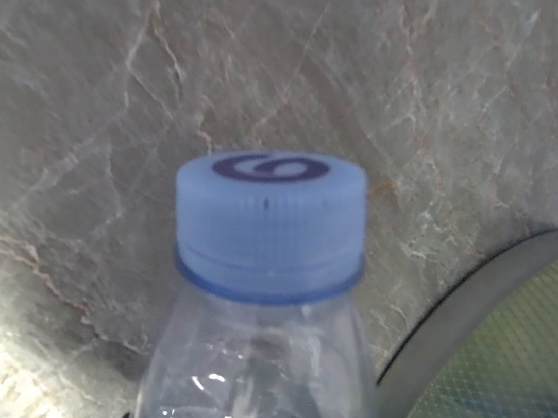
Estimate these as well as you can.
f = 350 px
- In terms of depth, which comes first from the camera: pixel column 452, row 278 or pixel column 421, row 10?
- Pixel column 421, row 10
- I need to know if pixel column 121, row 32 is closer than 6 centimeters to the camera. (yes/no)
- No
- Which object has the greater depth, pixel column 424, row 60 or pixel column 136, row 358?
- Pixel column 424, row 60
